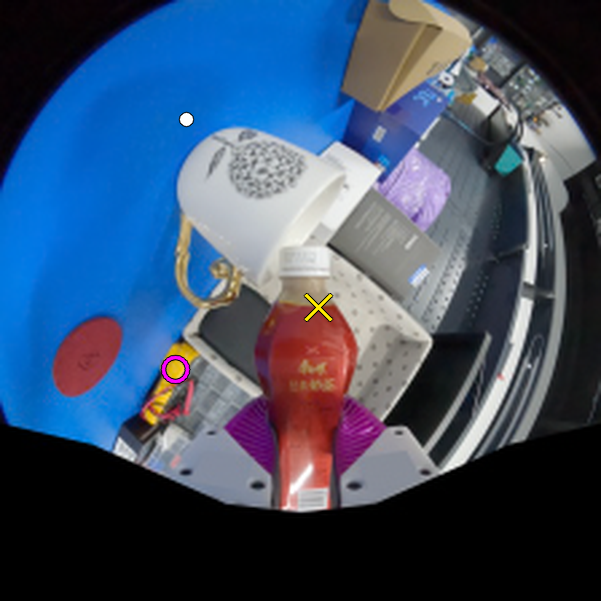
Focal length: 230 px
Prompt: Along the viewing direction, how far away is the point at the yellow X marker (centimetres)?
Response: 10.1 cm.

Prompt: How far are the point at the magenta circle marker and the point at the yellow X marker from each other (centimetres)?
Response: 29.6 cm.

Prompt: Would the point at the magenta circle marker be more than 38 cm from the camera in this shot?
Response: No.

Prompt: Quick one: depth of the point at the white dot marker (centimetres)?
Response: 8.3 cm.

